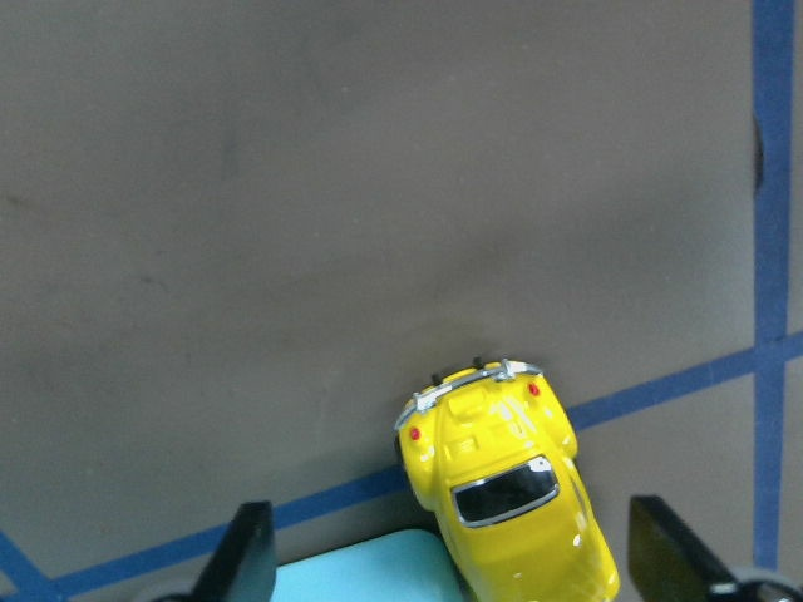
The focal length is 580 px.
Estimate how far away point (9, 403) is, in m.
0.151
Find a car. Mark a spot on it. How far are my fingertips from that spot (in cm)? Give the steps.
Where the fingertips would meet: pixel (448, 515), depth ≈ 16.0 cm
Car: pixel (486, 439), depth ≈ 14.7 cm
Ahead = object depth − fingertip depth = 14.7 − 16.0 = -1.3 cm
Right of the fingertips ≈ 0.9 cm
Down from the fingertips ≈ -2.4 cm
Distance = √(ahead² + right² + down²) = √((-1.3)² + 0.9² + (-2.4)²) = 2.9 cm
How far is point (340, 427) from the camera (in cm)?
16.8
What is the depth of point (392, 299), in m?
0.151
